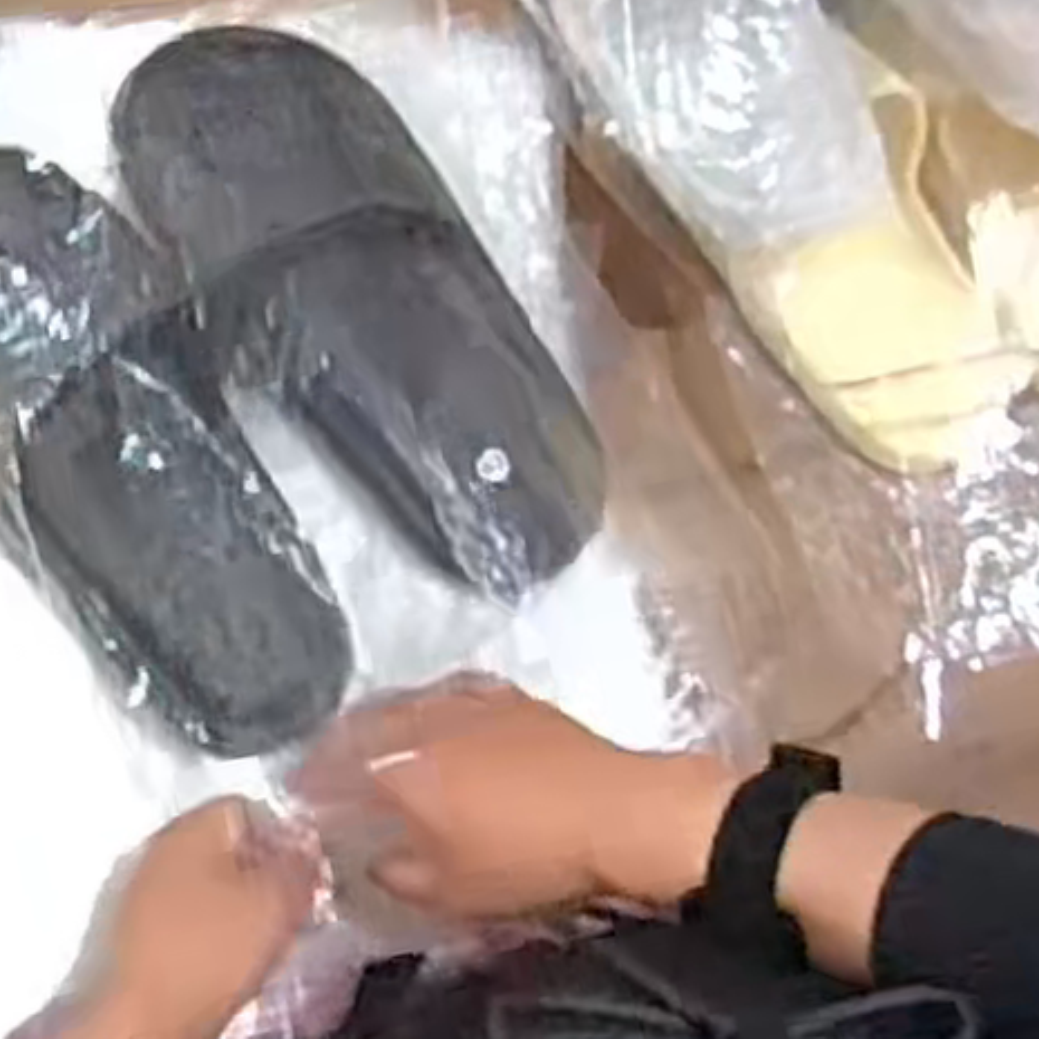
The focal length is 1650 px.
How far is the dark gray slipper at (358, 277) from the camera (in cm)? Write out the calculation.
Opposite edges: (182, 33), (527, 586)
Real span parallel to the image plane ≈ 26.2 cm
Apparent span = √((527 − 182)² + (586 − 33)²) = 652 px
Distance = focal length × real span ÷ apparent span = 1650 × 26.2 ÷ 652 = 66.3 cm
